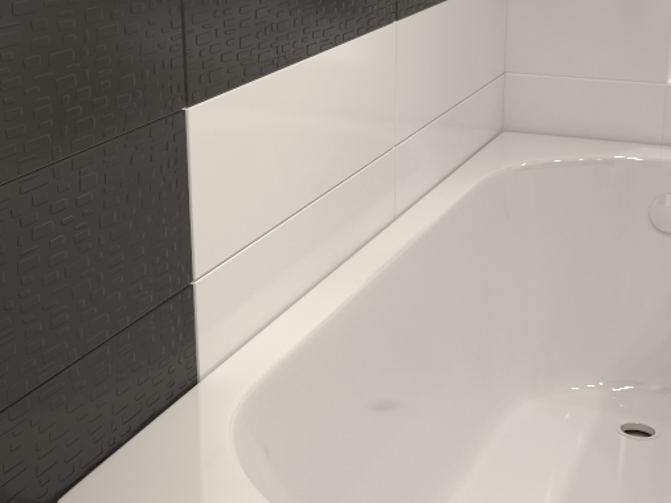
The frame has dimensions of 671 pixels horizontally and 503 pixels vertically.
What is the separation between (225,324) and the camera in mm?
1965

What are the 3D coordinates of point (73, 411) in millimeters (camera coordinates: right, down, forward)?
(-354, 215, 1582)

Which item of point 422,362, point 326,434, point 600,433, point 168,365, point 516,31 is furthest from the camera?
point 516,31

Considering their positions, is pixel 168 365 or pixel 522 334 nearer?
pixel 168 365

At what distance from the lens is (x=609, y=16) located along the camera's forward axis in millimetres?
3221

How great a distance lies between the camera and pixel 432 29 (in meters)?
2.74

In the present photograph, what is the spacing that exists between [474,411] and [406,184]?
2.04 ft

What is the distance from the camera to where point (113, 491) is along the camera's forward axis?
1584 mm

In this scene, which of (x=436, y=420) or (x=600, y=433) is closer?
(x=436, y=420)

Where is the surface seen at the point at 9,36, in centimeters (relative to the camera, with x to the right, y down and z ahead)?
(-38, -25, 135)

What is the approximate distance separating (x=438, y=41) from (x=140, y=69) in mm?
1316

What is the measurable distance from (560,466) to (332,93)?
1183mm

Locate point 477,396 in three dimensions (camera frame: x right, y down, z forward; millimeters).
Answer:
(353, 361, 2971)

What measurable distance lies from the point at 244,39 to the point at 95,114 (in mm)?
426

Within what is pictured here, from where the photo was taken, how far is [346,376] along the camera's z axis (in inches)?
87.5

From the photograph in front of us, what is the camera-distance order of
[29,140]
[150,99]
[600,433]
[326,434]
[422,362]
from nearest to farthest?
[29,140] → [150,99] → [326,434] → [422,362] → [600,433]

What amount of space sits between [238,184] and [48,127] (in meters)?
0.54

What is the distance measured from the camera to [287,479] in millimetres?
1997

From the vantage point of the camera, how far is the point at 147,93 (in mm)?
1643

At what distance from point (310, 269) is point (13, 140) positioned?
958 mm

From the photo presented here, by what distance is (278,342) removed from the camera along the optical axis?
80.3 inches

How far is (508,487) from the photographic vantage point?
2802mm
